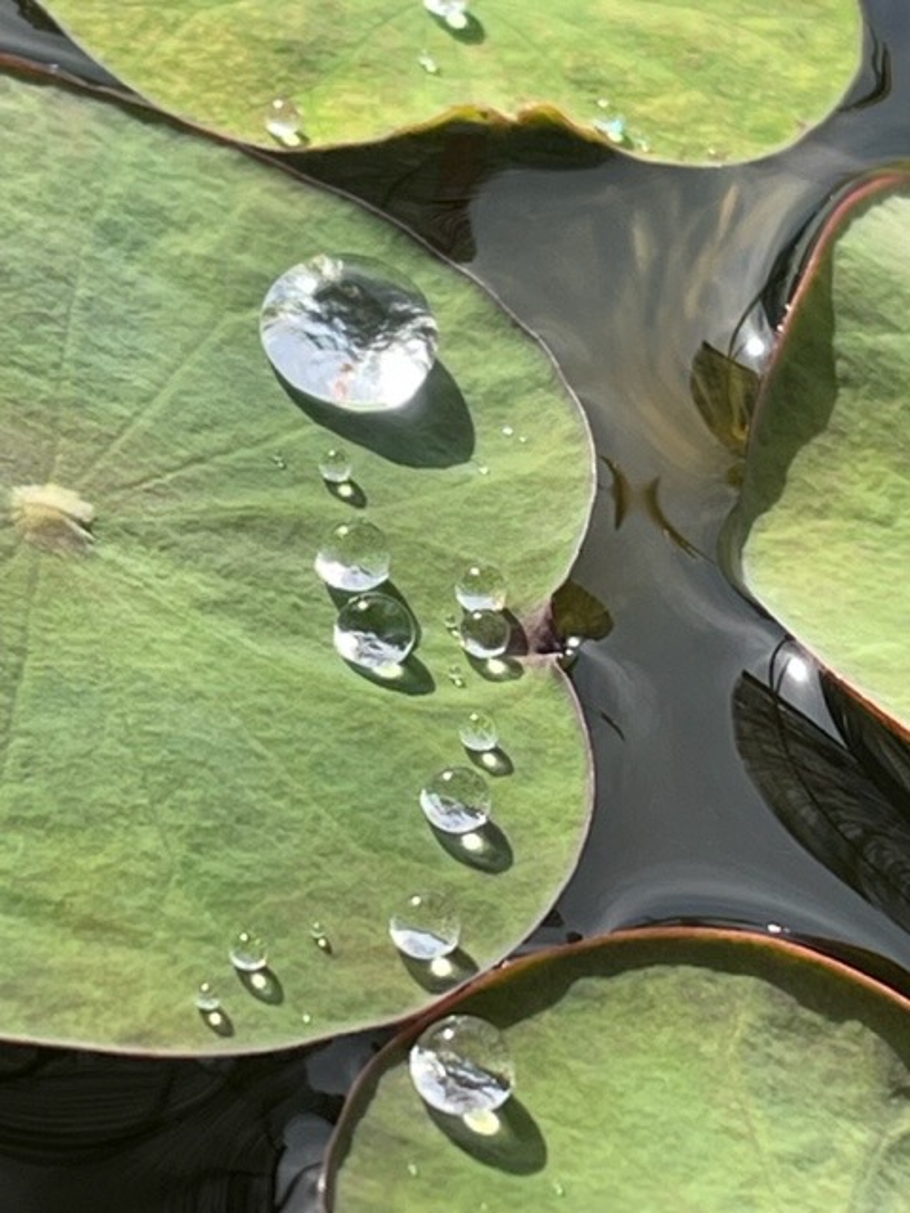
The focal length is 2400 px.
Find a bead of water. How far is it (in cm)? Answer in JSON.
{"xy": [463, 1066], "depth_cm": 13.8}
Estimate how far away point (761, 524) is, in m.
0.157
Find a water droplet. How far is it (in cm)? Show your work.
Position in the image: (349, 332)
Edge pixels: (266, 298), (431, 366)
Size in the image = √((431 − 266)² + (366 − 298)²) = 178 px
True size ≈ 1.1 cm
Distance from the camera = focal length × true size ÷ size in the image = 2400 × 1.1 ÷ 178 = 14.8 cm
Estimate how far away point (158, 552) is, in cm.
14.5
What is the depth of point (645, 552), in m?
0.162
